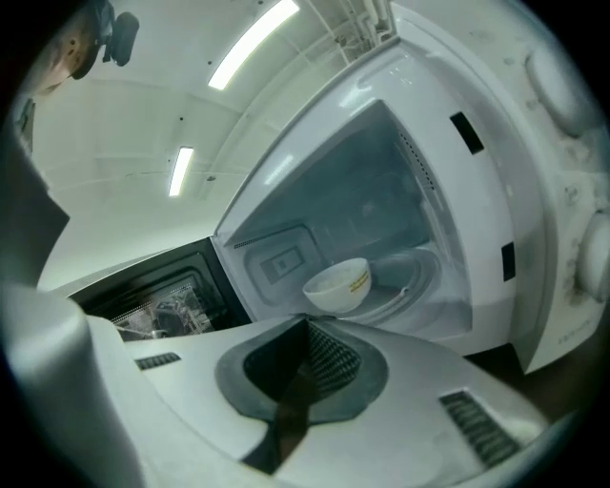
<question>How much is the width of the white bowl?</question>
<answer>About 3.1 inches, judging by the image.</answer>
